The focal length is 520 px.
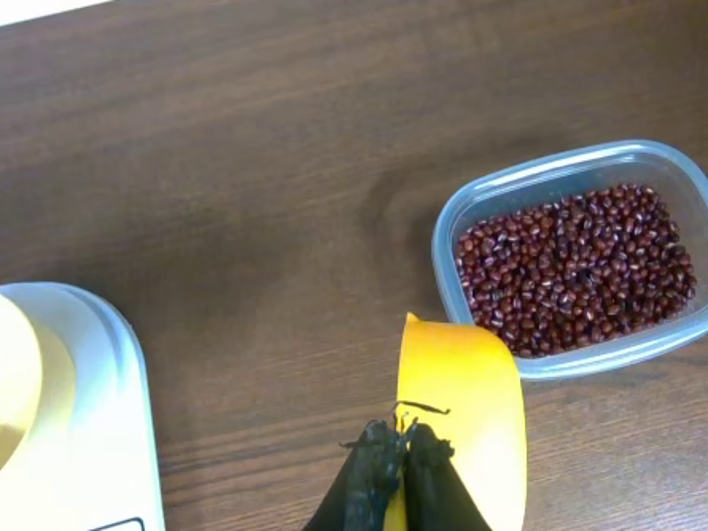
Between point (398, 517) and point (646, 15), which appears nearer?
point (398, 517)

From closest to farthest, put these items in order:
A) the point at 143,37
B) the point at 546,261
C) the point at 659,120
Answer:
the point at 546,261 < the point at 659,120 < the point at 143,37

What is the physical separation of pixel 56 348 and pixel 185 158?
0.559 ft

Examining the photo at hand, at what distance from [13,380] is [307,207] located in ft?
0.68

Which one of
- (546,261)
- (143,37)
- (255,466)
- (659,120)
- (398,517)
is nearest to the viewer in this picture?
(398,517)

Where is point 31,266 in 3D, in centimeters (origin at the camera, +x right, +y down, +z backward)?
(-23.2, 0.1, -39.6)

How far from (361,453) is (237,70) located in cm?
40.9

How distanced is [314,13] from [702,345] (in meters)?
0.39

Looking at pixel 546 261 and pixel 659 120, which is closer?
pixel 546 261

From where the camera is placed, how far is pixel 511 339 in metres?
0.29

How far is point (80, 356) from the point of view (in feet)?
1.07

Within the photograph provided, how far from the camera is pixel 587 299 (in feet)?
0.94

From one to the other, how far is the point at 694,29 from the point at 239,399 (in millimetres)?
448

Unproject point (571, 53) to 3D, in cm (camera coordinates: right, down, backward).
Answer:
(17.4, -17.0, -39.4)

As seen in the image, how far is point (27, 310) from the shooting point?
340mm

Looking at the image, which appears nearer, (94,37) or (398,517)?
(398,517)

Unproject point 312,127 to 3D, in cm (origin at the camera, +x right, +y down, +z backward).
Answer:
(-3.1, -10.6, -40.3)

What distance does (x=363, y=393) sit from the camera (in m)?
0.33

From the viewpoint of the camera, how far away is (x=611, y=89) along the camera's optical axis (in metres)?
0.38

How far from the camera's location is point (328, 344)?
347 millimetres

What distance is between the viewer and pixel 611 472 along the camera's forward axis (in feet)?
0.97

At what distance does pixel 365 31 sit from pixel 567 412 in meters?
0.33

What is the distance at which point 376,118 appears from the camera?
398 millimetres
